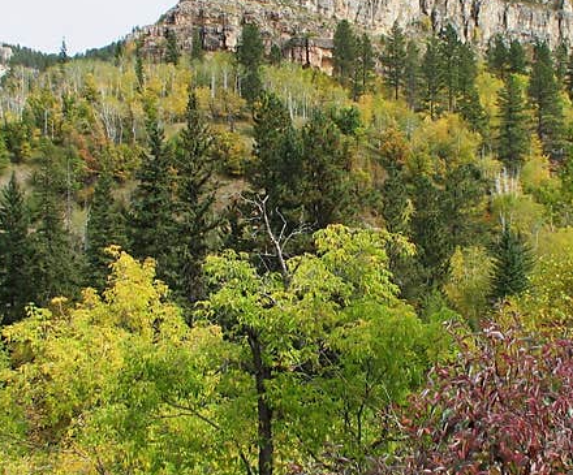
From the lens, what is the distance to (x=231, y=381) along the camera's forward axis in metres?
9.40

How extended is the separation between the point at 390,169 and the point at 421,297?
25.8 m

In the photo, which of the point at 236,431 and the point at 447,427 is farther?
the point at 236,431

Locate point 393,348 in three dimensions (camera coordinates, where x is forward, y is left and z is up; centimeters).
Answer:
(853, -132, -136)

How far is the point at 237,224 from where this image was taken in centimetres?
3287

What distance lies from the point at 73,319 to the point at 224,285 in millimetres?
11673

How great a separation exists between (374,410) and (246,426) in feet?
5.90

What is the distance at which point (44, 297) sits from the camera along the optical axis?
133 feet

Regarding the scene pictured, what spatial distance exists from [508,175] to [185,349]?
72157 mm

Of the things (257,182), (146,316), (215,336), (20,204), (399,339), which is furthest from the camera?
(20,204)

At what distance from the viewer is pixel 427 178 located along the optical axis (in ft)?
177

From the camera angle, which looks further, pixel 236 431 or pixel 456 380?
pixel 236 431

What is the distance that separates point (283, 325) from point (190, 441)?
2.41 metres

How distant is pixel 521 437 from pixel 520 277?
34.5 m

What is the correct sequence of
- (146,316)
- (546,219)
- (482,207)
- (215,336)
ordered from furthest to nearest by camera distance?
(482,207), (146,316), (546,219), (215,336)

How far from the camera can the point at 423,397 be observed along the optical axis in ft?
15.6

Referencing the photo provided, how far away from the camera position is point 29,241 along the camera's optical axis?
4530 cm

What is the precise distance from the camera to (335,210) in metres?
32.8

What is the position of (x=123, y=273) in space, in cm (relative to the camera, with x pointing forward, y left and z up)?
(2397, 535, -123)

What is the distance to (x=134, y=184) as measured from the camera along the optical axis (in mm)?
78989

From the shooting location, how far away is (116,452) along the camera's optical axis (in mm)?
14021

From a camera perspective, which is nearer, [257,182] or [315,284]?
[315,284]

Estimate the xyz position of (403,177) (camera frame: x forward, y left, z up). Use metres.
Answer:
(56.27, -9.39, 4.78)
